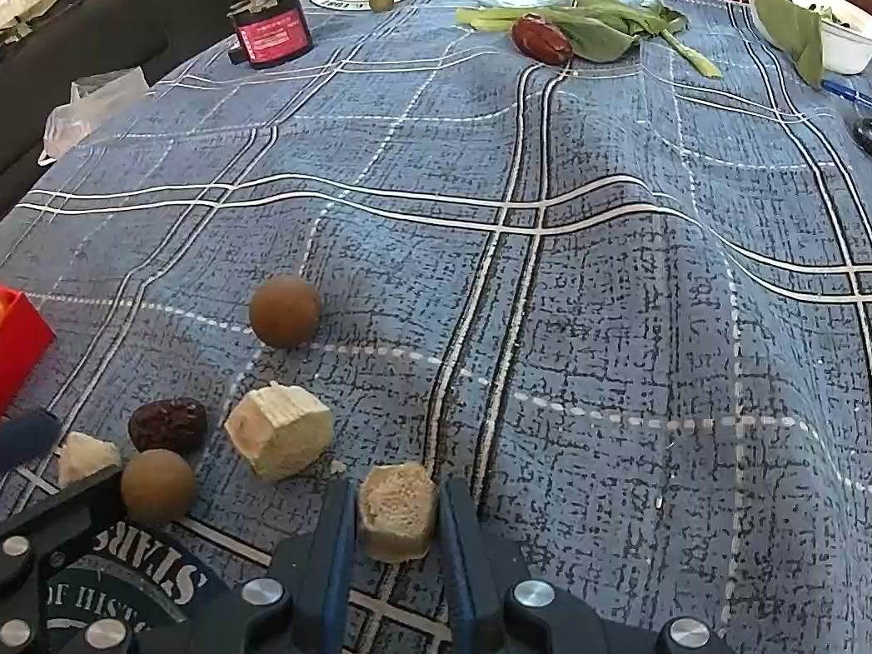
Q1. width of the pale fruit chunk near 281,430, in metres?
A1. Approximately 0.024 m.

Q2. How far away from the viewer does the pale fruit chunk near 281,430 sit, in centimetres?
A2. Estimated at 12.2 cm.

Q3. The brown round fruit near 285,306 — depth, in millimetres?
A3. Close to 154 mm.

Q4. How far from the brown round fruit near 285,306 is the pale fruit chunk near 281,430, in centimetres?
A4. approx 4.8 cm

